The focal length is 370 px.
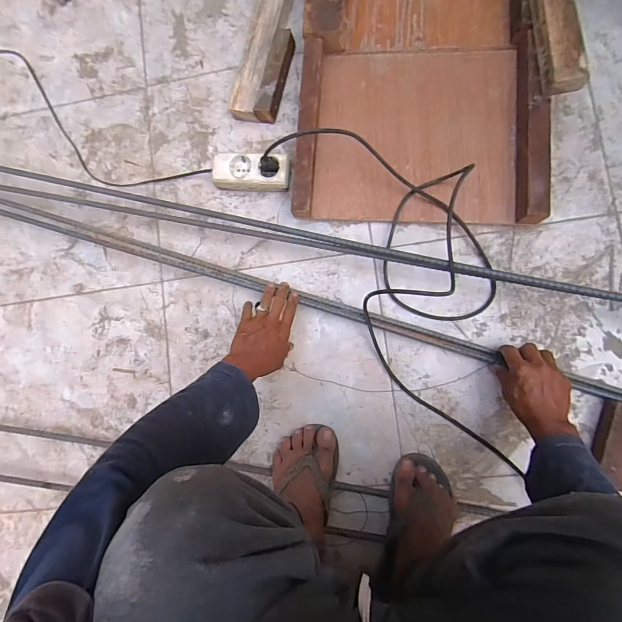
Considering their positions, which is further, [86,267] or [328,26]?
[86,267]

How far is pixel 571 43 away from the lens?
54.9cm

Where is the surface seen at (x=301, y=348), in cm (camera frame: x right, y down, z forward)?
(-1.6, 6.7, 65.6)

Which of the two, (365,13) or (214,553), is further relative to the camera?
(365,13)

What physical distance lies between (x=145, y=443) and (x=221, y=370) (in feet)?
0.472

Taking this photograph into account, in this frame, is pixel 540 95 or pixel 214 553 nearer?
pixel 214 553

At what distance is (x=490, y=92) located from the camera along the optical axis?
0.634m

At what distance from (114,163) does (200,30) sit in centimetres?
31.7

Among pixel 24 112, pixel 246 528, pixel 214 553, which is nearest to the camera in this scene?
pixel 214 553

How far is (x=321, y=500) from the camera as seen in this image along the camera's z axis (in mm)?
567

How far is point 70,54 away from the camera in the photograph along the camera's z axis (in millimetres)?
771

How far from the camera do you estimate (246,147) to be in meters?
0.698

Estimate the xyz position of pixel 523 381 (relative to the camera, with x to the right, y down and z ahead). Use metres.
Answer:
(0.298, 0.098, 0.514)

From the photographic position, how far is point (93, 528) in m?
0.260

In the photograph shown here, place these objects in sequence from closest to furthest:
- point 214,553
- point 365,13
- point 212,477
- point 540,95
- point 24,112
point 214,553 → point 212,477 → point 540,95 → point 365,13 → point 24,112

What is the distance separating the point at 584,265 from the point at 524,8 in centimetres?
43.5

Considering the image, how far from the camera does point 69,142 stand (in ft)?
2.471

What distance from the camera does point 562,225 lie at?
616 mm

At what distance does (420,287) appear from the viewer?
0.637m

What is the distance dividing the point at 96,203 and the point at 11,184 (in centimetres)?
20.0

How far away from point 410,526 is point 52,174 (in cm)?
93.0

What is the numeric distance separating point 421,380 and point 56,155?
2.773 ft

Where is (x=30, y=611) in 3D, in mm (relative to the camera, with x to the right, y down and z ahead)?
(-155, 167, 203)
